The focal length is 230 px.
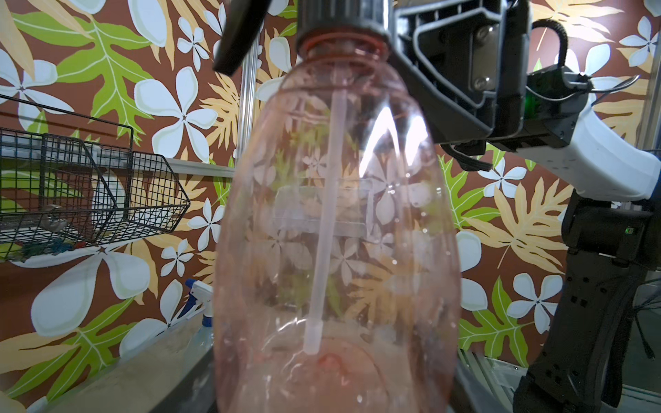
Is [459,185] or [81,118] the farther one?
[459,185]

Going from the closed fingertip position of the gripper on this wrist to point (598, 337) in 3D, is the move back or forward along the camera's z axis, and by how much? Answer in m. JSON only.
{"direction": "forward", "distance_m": 0.204}

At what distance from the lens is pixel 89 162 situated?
376 millimetres

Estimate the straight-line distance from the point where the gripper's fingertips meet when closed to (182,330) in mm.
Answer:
655

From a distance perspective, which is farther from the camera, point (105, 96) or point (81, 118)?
point (105, 96)

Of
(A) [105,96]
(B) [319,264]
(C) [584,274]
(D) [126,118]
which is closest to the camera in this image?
(B) [319,264]

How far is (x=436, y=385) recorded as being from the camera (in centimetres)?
6.6

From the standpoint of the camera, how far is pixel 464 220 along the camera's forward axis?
2.021 feet

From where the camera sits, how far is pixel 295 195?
6.9 centimetres

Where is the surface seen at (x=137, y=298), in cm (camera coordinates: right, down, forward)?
(-43.1, 19.9, 51.9)

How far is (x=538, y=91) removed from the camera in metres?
0.19

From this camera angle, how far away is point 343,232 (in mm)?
67

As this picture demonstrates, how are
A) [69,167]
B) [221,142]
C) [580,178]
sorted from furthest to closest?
[221,142] → [69,167] → [580,178]

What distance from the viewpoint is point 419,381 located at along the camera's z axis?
2.61 inches

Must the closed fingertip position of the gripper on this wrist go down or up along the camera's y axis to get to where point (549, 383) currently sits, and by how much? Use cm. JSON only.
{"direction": "down", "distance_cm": 18.8}

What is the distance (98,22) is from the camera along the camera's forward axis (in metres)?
0.39

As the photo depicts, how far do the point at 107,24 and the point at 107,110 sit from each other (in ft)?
0.44

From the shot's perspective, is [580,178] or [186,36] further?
[186,36]

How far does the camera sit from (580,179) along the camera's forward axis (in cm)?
27.1

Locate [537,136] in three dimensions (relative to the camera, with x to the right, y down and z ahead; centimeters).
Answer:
(19.1, -5.8, 21.1)

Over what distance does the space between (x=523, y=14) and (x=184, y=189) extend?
0.68 meters

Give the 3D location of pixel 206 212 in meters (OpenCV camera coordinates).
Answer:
(-0.363, 0.023, 0.684)

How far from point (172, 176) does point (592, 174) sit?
725 millimetres

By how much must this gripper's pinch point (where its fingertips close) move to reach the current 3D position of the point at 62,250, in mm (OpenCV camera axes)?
(-322, 2, 183)

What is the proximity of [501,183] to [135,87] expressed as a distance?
0.84 meters

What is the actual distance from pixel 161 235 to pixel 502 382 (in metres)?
0.87

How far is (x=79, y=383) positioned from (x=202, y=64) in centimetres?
68.9
